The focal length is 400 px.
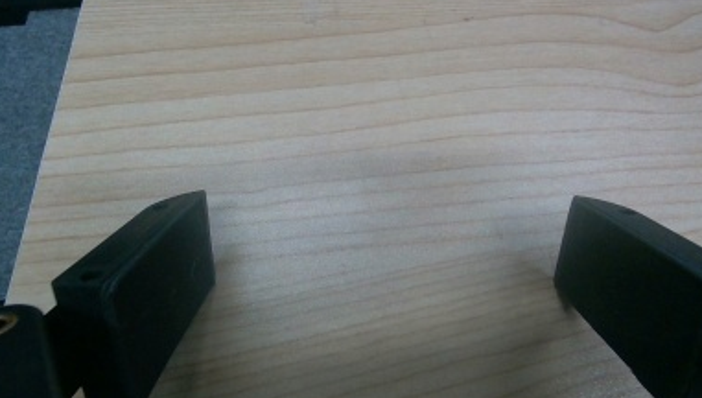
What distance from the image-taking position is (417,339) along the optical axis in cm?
10.6

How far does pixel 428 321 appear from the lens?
0.11 m

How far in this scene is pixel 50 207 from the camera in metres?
0.12

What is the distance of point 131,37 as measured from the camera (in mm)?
148

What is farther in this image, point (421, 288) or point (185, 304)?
point (421, 288)

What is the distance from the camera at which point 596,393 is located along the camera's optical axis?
102 mm

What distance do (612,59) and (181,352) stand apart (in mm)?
179

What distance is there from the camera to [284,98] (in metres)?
0.14

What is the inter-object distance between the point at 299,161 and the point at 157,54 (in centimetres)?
7.0

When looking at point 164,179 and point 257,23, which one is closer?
point 164,179

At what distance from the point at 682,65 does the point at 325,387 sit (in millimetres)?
175

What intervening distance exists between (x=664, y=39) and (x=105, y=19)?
21.9 cm

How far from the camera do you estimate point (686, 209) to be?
12.7 centimetres

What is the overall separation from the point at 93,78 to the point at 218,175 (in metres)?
0.06

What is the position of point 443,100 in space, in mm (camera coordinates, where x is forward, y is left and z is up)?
(141, -32, 35)

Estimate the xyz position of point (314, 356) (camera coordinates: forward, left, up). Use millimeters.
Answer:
(104, 10, -41)

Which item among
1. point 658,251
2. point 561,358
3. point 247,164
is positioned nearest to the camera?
point 658,251

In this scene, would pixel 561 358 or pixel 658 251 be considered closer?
pixel 658 251

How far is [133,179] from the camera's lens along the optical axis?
122 mm

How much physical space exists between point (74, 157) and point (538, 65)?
0.540 ft

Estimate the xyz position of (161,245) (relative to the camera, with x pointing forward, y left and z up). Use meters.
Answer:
(0.071, 0.034, -0.008)

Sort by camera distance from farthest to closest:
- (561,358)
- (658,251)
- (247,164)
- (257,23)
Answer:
(257,23), (247,164), (561,358), (658,251)

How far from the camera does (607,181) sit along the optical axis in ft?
0.43
